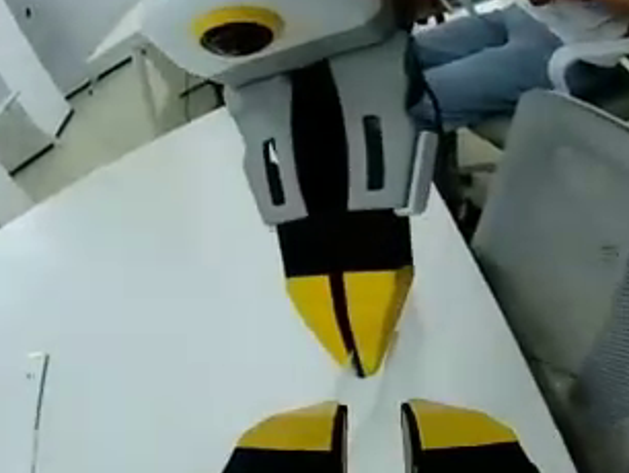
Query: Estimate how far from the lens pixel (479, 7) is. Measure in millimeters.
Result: about 1065 mm
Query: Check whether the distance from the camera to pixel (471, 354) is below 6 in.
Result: no
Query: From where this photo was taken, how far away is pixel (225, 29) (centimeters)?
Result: about 11.2 cm
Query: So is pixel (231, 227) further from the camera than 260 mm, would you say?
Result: yes
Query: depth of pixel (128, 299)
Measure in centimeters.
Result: about 53.4 cm
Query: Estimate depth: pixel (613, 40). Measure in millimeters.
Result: about 655 mm
